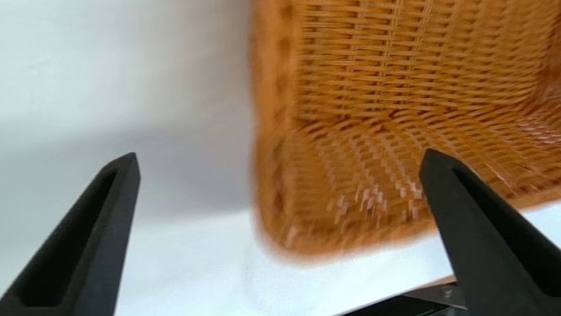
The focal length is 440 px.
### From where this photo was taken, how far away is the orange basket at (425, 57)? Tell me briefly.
The camera is separated from the orange basket at (425, 57) by 28.9cm.

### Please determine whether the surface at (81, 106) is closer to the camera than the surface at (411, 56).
yes

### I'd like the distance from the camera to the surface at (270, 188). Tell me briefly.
In camera coordinates, the surface at (270, 188) has a depth of 20.2cm.

